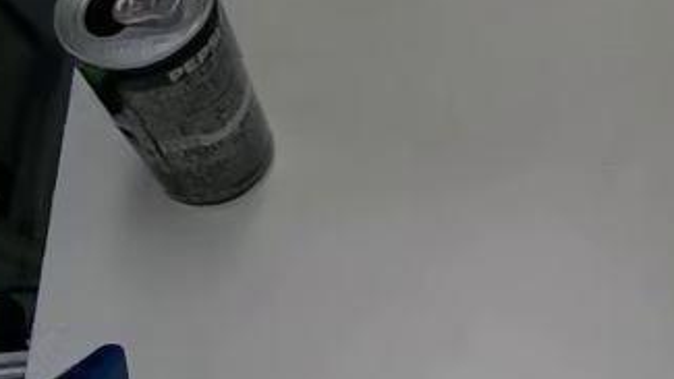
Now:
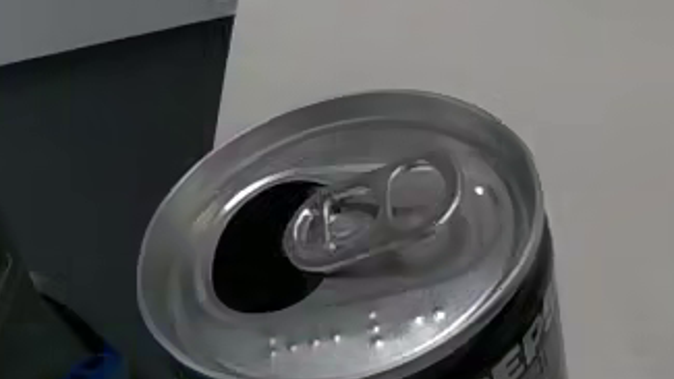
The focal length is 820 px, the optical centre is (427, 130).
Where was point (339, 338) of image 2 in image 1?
[129, 48]
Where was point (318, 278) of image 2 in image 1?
[125, 25]
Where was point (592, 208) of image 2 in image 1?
out of view
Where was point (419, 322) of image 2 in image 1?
[159, 45]
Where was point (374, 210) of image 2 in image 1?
[149, 0]
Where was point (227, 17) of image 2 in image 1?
out of view
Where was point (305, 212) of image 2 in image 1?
out of view
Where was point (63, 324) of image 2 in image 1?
out of view
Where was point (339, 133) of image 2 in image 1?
out of view
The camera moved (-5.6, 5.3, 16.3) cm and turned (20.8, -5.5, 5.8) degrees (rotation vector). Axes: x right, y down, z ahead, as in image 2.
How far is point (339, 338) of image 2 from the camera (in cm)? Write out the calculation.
Match in image 1: (129, 48)
Lens distortion: small
Without the rotation = (129, 48) rotated by (-20.8, 5.5, -5.8) degrees = (215, 376)
Disparity in x = 215 − 339 = -124 px
Pixels from centre = 215 − 427 = -212 px
Depth = (focal length × move right − pixels from centre × move ahead) ÷ disparity = (820 × (-5.6) − (-212) × 16.3) ÷ (-124) = (-4592 − (-3455.6)) ÷ (-124) = -1136.4 ÷ (-124) = 9.2 cm
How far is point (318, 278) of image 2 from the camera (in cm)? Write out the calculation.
Match in image 1: (125, 25)
Lens distortion: small
Without the rotation = (125, 25) rotated by (-20.8, 5.5, -5.8) degrees = (212, 353)
Disparity in x = 212 − 318 = -106 px
Pixels from centre = 212 − 427 = -215 px
Depth = (focal length × move right − pixels from centre × move ahead) ÷ disparity = (820 × (-5.6) − (-215) × 16.3) ÷ (-106) = (-4592 − (-3504.5)) ÷ (-106) = -1087.5 ÷ (-106) = 10.3 cm
